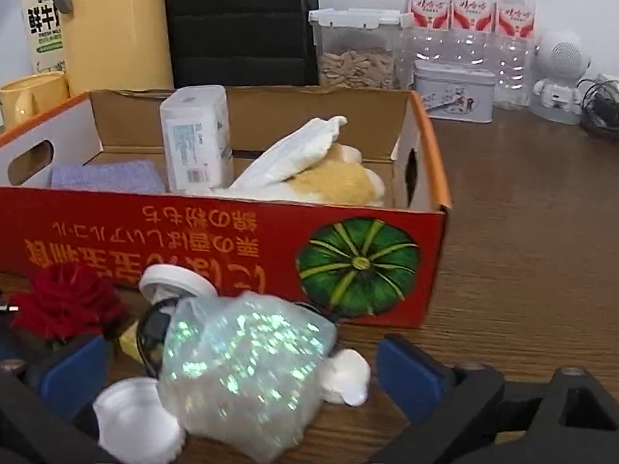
the iridescent plastic bag, width
(in inches)
2.4 inches
How far does the camera sit from the white lid at column 426, row 69? (in inches)
21.0 inches
What is the direct line distance between the white lid at column 426, row 69 and the iridescent plastic bag at column 241, row 360? (in inches)
19.8 inches
Please compare the iridescent plastic bag and the cardboard box at column 363, row 263 and say which is nearer to the camera.
the iridescent plastic bag
